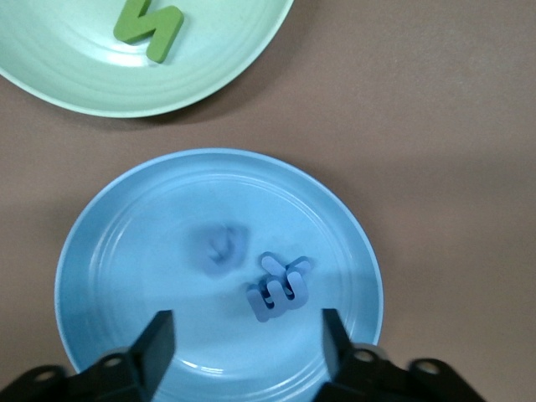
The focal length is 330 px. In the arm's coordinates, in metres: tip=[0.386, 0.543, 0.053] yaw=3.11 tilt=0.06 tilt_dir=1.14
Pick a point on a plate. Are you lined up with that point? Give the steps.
Plate: at (129, 265)
Where the gripper would land: (254, 276)
Error right in the picture ≈ -0.083 m
Error up in the picture ≈ 0.008 m
Picture right, in the arm's axes = (cos(yaw), sin(yaw)) = (cos(3.11), sin(3.11)) = (-1.000, 0.032)
Picture up, in the arm's axes = (-sin(yaw), cos(yaw)) = (-0.032, -1.000)
Move = error right * picture right + error up * picture up = -0.083 * (-1.000, 0.032) + 0.008 * (-0.032, -1.000) = (0.083, -0.011) m
Target = tip + move = (0.386, 0.543) + (0.083, -0.011) = (0.469, 0.532) m
Length of the move = sqrt(0.083^2 + (-0.011)^2) = 0.084 m
Lined up (within 0.02 m)? 0.084 >= 0.02, so no
